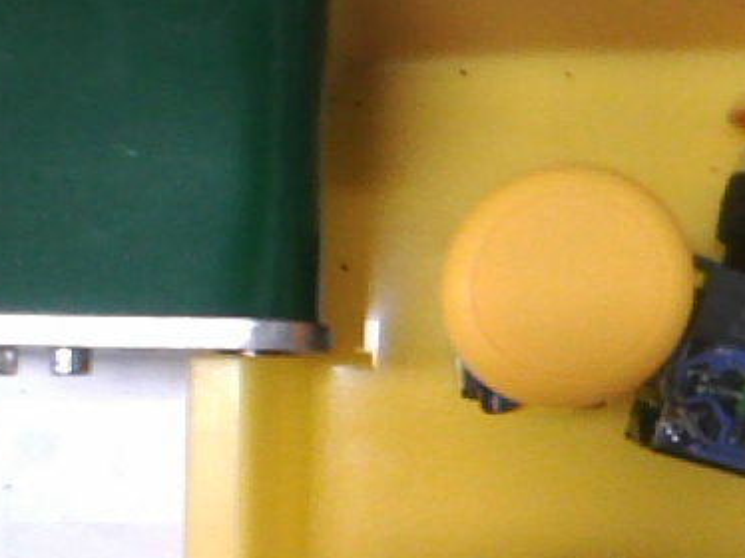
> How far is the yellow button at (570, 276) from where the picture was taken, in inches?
5.8 in
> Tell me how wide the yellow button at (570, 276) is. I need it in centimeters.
3.7 cm
